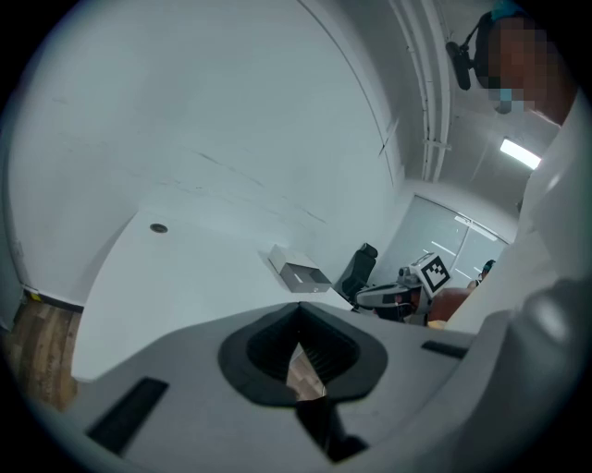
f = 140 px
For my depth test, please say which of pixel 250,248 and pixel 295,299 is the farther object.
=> pixel 250,248
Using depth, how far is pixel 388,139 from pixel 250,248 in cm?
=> 165.1cm
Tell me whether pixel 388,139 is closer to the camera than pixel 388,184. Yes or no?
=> yes
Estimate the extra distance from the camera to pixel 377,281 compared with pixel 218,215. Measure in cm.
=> 135.7cm
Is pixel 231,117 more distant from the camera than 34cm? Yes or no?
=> yes
